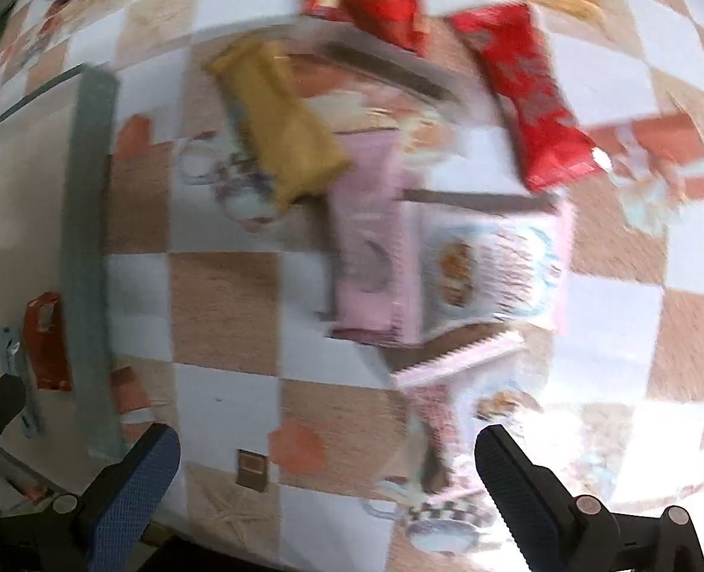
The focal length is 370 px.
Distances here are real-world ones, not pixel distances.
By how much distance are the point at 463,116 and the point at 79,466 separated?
349 mm

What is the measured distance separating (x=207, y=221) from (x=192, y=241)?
0.044 ft

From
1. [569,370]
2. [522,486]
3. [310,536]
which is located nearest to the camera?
[522,486]

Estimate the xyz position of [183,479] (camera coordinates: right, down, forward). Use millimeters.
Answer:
(-107, 122, 192)

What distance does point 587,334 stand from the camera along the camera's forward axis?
0.487 ft

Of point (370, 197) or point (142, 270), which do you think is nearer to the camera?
point (370, 197)

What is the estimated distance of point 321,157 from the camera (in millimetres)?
149

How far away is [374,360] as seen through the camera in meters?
0.165

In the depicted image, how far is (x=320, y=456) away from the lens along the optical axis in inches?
6.87

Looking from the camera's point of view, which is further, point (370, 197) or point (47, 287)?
point (47, 287)

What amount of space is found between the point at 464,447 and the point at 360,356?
0.231ft

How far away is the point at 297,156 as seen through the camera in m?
0.149

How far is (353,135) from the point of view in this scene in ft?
0.513

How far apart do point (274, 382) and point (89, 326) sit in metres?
0.116

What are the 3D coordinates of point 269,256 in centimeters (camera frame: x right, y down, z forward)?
(-3.9, -1.4, 16.9)

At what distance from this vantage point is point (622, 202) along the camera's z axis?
139 millimetres

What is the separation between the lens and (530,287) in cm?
13.6

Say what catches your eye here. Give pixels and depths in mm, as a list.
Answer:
- red packet (528, 90): 126 mm
- pink packet (367, 249): 152 mm
- tray (85, 226): 166 mm
- white cookie packet (491, 268): 137 mm
- gold bar (278, 118): 148 mm
